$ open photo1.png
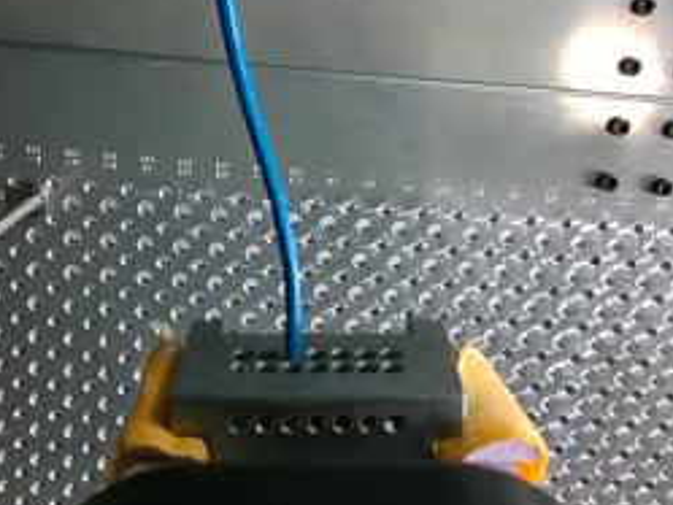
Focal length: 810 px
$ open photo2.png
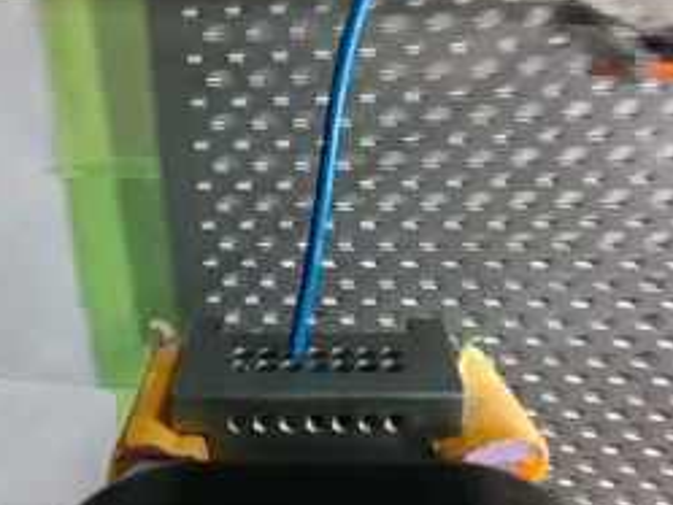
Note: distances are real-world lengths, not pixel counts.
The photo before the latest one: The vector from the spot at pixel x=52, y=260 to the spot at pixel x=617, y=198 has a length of 12.3 inches.
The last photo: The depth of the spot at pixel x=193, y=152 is 15.3 inches.
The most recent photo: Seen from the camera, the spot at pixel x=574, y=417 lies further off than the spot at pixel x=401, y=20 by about 2.1 inches.
